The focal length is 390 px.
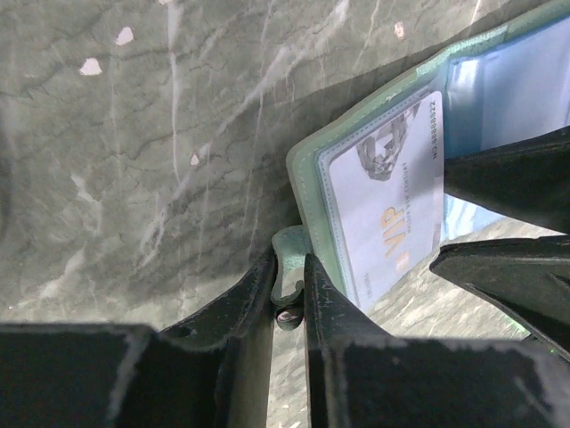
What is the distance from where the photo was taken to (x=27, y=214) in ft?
0.340

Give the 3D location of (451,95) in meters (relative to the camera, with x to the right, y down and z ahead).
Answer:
(0.065, -0.046, 0.146)

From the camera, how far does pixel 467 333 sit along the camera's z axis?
0.299 meters

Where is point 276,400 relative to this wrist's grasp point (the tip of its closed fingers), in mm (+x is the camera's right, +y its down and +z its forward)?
(-8, 85, 63)

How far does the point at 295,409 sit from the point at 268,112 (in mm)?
184

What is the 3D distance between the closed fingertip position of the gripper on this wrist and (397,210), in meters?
0.050

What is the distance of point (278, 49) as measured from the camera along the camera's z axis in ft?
0.364

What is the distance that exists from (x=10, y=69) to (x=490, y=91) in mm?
158

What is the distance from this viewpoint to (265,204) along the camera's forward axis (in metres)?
0.138

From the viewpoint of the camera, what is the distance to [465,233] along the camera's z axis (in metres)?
0.196

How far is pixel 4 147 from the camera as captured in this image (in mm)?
94

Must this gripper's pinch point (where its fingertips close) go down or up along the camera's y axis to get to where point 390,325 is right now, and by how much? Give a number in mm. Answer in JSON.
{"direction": "down", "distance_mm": 50}

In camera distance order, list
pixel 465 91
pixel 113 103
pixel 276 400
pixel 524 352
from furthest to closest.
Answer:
pixel 276 400
pixel 465 91
pixel 113 103
pixel 524 352

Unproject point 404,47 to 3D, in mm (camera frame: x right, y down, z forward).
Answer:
(42, -57, 130)

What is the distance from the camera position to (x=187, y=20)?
0.318 feet

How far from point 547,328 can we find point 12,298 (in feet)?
0.568

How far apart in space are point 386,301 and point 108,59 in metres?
0.177

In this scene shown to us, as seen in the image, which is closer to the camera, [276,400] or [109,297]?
[109,297]

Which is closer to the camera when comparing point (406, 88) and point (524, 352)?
point (524, 352)

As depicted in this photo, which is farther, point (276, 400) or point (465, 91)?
point (276, 400)

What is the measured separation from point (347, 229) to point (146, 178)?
0.077m

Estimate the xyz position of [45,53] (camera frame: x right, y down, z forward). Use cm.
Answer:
(-5.3, -3.6, 8.8)

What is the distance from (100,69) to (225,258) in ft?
0.240

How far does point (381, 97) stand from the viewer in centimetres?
13.2

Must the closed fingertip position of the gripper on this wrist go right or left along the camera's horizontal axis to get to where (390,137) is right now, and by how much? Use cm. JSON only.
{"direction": "right", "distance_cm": 3.6}

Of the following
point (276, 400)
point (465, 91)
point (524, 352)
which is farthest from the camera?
point (276, 400)

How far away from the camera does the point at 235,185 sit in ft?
0.420
